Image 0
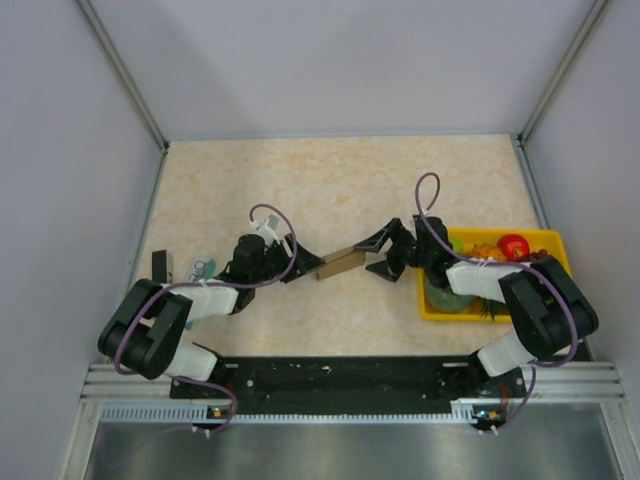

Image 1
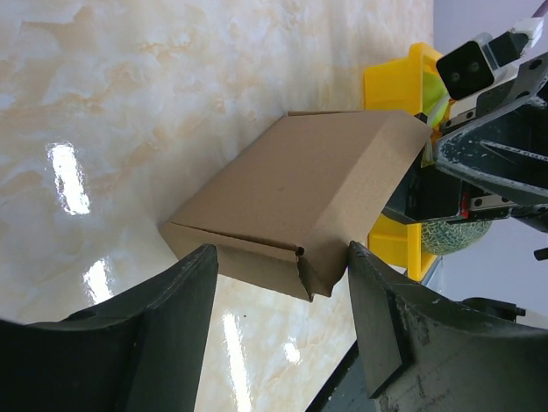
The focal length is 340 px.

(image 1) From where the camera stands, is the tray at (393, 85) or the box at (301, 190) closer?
The box, by the look of it.

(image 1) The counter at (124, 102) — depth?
15.7 centimetres or so.

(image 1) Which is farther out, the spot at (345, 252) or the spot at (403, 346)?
It's the spot at (345, 252).

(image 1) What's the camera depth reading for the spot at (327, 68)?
30.5 centimetres from the camera.

